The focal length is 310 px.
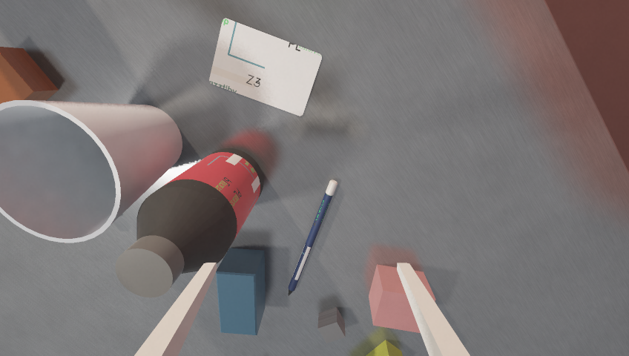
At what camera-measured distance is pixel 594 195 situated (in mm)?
280

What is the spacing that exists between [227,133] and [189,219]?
0.121 m

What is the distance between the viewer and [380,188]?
11.38 inches

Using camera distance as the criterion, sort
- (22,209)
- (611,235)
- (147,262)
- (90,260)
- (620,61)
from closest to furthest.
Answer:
(147,262) → (22,209) → (611,235) → (90,260) → (620,61)

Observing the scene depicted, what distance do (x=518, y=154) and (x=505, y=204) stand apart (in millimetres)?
48

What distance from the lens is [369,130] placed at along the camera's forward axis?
10.70 inches

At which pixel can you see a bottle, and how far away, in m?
(190, 222), 0.178 m

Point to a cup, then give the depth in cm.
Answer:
(73, 170), 24.1 cm

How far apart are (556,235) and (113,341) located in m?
0.507

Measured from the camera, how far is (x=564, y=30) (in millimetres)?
556

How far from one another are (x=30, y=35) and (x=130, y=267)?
247 millimetres

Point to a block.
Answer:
[241, 291]

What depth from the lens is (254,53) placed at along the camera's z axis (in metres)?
0.255

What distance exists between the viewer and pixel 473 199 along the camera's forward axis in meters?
0.288

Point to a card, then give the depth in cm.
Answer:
(264, 67), 25.8 cm

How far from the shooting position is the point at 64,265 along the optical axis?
0.340 metres

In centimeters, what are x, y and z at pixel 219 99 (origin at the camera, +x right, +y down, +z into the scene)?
(-8.4, -6.9, 27.0)

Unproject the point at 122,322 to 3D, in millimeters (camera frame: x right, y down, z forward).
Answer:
(-228, 171, 362)

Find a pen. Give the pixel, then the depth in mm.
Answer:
[312,235], 301 mm

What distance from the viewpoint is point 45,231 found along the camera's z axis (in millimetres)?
199

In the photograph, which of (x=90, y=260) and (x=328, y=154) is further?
(x=90, y=260)

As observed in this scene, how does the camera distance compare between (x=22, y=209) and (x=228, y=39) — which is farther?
(x=228, y=39)
